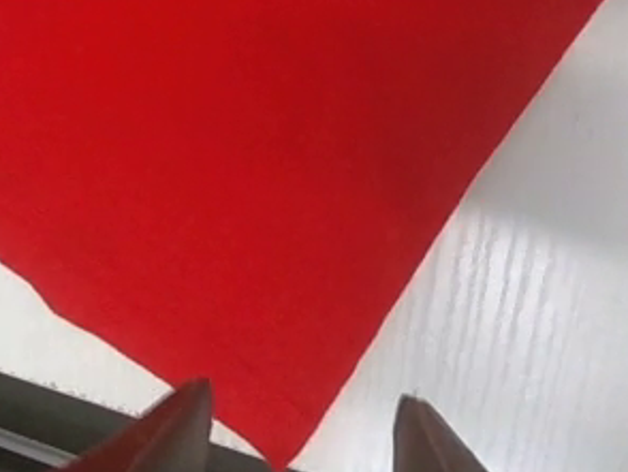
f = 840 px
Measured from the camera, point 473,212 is twenty centimetres away.
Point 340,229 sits twenty-two centimetres from the camera.
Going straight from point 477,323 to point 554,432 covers four centimetres.
